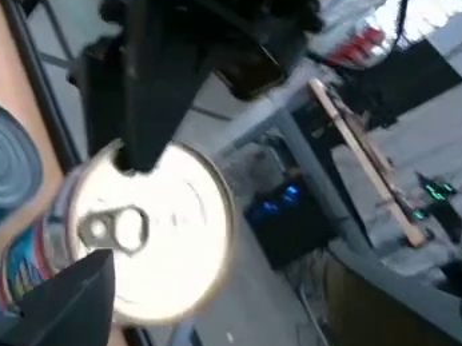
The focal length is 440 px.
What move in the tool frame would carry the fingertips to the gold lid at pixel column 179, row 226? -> 0.6 cm left, 3.1 cm down, 9.7 cm forward
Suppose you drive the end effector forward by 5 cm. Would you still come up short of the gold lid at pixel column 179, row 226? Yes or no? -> yes
